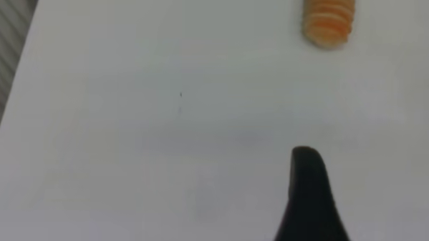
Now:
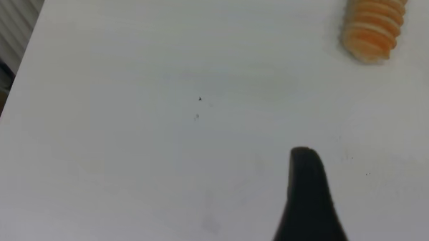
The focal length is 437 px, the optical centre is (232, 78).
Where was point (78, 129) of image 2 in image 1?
[70, 144]
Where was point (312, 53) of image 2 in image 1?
[279, 48]
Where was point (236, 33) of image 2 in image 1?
[208, 39]
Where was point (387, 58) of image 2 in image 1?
[346, 41]
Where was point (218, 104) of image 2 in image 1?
[199, 103]
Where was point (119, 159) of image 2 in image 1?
[112, 165]
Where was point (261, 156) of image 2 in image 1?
[245, 143]
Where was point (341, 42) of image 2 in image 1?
[303, 35]
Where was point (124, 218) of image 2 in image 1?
[123, 217]
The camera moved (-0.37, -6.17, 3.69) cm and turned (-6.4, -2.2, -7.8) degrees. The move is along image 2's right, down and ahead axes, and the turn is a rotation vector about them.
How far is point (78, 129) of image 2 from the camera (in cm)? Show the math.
Match in image 1: (70, 144)
Lens distortion: small
Corrected for the turn = (70, 144) rotated by (6.4, 2.2, 7.8) degrees = (86, 73)
Parallax in y = 73 - 129 = -56 px
Pixels from centre = 73 - 78 = -5 px
Depth = (focal length · move down - pixels from centre · move ahead) / parallax = (437 · (-6.17) - (-5) · 3.69) / (-56) = (-2696.29 - (-18.45)) / (-56) = -2677.84 / (-56) = 47.8 cm
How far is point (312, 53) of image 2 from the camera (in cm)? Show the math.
Match in image 1: (279, 48)
Lens distortion: small
Corrected for the turn = (279, 48) rotated by (6.4, 2.2, 7.8) degrees = (304, 6)
Parallax in y = 6 - 53 = -47 px
Pixels from centre = 6 - 78 = -72 px
Depth = (focal length · move down - pixels from centre · move ahead) / parallax = (437 · (-6.17) - (-72) · 3.69) / (-47) = (-2696.29 - (-265.68)) / (-47) = -2430.61 / (-47) = 51.7 cm
